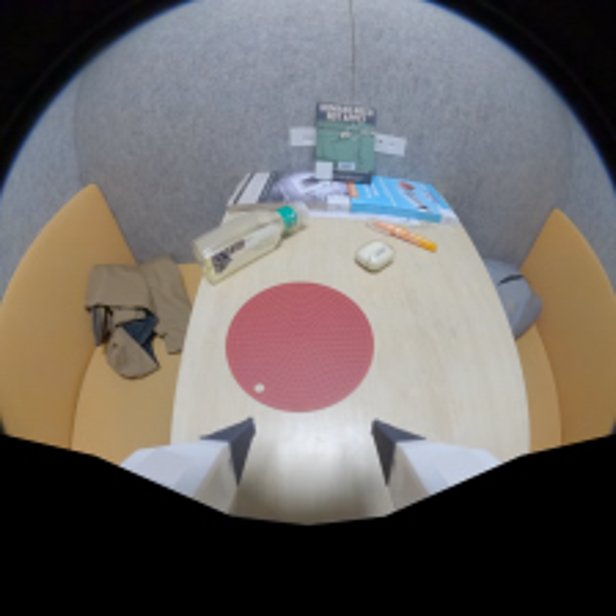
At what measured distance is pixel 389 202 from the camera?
18.03 inches

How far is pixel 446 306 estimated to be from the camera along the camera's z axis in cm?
31.1

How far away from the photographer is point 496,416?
0.203m

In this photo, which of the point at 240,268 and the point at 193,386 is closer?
the point at 193,386

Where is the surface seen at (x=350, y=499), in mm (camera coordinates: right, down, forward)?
(39, 175, 167)

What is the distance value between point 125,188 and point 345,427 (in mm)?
883

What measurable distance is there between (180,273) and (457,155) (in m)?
0.921

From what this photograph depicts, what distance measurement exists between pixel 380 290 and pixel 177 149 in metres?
0.639

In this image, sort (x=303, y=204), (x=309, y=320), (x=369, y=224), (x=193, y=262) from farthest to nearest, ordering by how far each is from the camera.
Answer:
(x=193, y=262) > (x=369, y=224) > (x=303, y=204) > (x=309, y=320)

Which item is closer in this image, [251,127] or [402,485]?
[402,485]

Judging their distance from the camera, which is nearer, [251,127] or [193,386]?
[193,386]

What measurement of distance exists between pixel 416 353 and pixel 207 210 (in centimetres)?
68.0

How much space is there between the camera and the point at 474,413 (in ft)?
0.690

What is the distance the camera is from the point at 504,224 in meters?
0.591

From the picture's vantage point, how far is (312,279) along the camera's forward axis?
34.1cm

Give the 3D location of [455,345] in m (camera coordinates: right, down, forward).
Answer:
(0.192, 0.046, 0.270)

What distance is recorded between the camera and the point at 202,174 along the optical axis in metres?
0.549

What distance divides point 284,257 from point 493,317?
0.354 metres

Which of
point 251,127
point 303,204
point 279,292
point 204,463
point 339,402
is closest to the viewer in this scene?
point 204,463

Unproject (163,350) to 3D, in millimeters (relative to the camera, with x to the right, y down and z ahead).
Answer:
(-400, 114, 573)

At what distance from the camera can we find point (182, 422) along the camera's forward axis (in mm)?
211

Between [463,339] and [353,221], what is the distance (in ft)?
0.974

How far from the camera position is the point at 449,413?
21.5 centimetres
